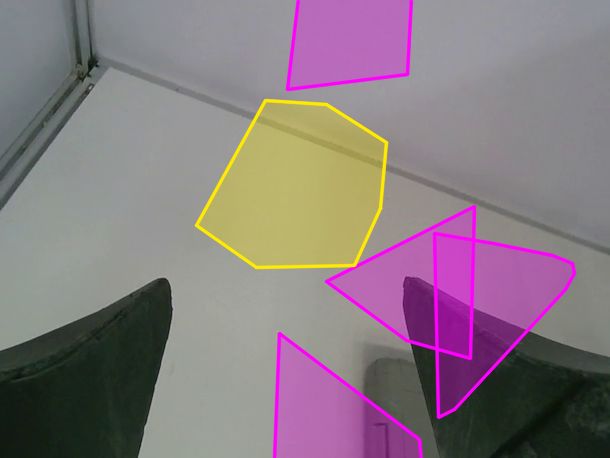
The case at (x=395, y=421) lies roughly 352 mm from the fingertips.
